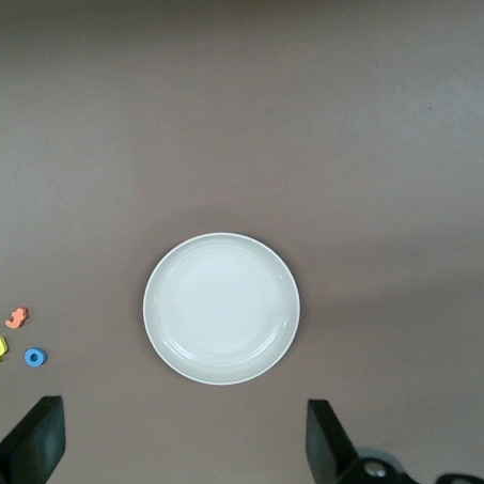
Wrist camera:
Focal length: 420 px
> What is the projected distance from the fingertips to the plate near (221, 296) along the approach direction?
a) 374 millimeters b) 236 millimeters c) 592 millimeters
a
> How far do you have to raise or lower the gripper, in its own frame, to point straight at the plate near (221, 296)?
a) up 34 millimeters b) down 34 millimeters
b
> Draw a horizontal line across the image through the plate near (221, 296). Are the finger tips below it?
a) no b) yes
b
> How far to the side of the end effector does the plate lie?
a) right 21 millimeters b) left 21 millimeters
a
